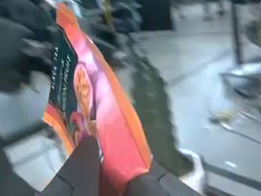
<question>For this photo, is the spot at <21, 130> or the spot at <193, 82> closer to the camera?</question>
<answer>The spot at <21, 130>, by the look of it.</answer>
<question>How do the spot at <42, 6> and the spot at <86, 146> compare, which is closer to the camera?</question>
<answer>The spot at <86, 146> is the nearer one.</answer>
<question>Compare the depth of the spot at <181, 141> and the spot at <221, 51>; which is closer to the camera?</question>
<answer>The spot at <181, 141> sits closer.</answer>
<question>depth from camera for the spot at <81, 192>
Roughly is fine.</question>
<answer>Close to 6 centimetres.</answer>
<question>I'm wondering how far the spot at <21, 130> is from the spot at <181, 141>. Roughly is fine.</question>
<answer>It's about 188 centimetres.</answer>
